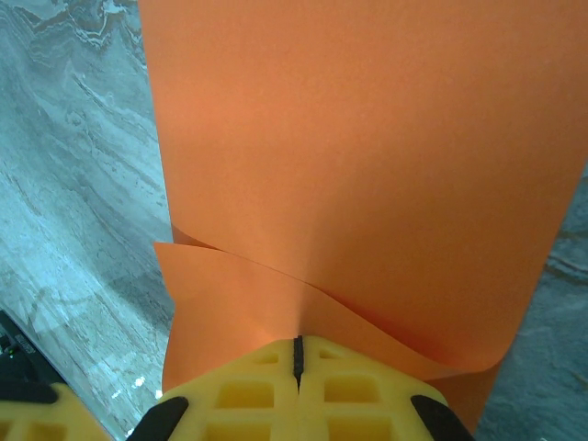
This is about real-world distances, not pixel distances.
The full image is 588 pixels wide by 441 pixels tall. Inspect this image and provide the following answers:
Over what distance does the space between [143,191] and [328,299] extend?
7.6 cm

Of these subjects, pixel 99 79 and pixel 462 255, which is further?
pixel 99 79

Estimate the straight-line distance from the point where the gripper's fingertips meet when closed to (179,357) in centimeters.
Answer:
6.4

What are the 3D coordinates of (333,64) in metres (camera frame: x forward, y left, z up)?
(0.064, -0.007, 0.028)

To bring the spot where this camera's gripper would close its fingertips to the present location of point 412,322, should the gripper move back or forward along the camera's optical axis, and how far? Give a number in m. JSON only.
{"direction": "back", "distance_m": 0.021}

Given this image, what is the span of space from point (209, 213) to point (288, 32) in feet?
0.172

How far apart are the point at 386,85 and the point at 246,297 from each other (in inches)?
2.67

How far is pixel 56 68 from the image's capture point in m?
0.132

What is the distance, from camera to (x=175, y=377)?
0.142m

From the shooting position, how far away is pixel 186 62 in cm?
8.7

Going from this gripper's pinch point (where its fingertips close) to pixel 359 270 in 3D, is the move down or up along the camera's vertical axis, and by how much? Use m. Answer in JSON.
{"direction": "up", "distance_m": 0.025}

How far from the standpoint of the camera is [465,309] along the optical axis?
6.4 cm

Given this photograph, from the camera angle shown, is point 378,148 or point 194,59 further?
point 194,59

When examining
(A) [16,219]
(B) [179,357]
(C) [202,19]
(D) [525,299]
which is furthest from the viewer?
(A) [16,219]

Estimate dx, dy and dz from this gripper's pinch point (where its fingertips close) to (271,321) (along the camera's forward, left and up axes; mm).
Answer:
(6, 8, 8)

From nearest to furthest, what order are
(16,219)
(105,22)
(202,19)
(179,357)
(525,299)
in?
(525,299) → (202,19) → (105,22) → (179,357) → (16,219)

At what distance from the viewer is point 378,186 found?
0.219ft

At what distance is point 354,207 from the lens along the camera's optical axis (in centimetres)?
7.2

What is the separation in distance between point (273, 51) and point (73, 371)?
0.328 metres

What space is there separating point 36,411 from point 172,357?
0.045 metres

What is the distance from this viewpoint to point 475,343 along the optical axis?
0.213 feet

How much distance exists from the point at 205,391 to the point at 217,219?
4.7 centimetres

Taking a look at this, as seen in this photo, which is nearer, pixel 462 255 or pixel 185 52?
pixel 462 255

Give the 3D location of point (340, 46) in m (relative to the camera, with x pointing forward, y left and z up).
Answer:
(0.062, -0.008, 0.030)

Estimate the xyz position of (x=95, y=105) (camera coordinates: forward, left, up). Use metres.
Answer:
(0.123, 0.069, 0.040)

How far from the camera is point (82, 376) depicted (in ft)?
0.919

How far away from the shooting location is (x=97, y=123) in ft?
0.414
